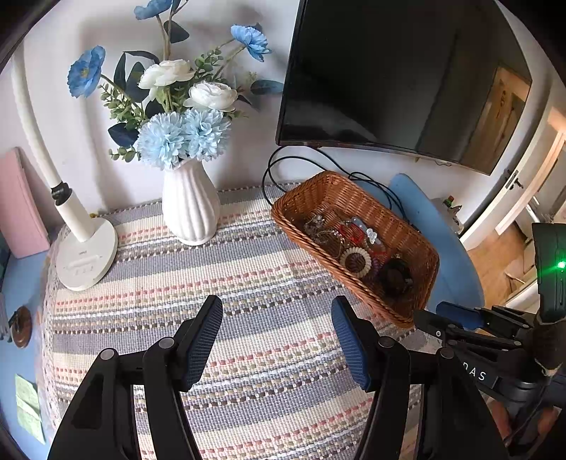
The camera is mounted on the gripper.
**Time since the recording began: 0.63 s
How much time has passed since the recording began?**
0.63 s

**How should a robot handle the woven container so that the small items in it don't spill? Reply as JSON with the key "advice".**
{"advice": "Grip it firmly by the rim, keep it level and move it slowly."}

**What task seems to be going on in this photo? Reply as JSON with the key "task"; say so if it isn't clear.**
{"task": "Unclear; the open gripper is over a table with a basket of small items, perhaps about to pick something up"}

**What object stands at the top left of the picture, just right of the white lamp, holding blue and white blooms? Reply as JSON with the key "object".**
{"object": "white vase"}

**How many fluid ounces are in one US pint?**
16 fluid ounces

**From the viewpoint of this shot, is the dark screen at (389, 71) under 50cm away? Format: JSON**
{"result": true}

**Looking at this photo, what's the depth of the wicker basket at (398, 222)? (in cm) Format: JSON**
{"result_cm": 37.4}

